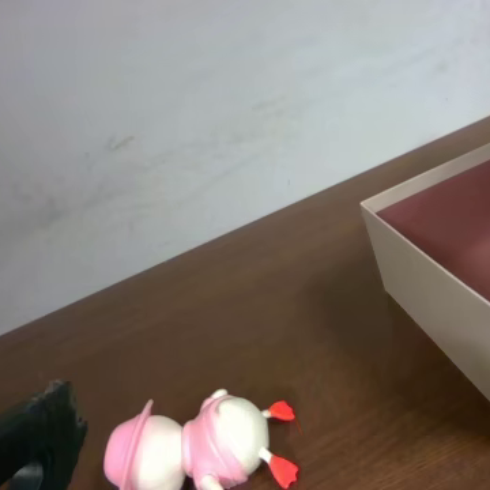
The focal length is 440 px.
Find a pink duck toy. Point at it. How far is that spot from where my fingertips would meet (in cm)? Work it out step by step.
Where the fingertips would meet: pixel (293, 403), depth ≈ 9.5 cm
Pink duck toy: pixel (211, 451), depth ≈ 26.9 cm
Ahead = object depth - fingertip depth = 26.9 - 9.5 = 17.4 cm
Right of the fingertips ≈ -5.2 cm
Down from the fingertips ≈ 9.1 cm
Distance = sqrt(ahead^2 + right^2 + down^2) = sqrt(17.4^2 + (-5.2)^2 + 9.1^2) = 20.3 cm
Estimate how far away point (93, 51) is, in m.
0.51
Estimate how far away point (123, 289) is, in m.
0.59
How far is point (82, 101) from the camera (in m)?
0.52
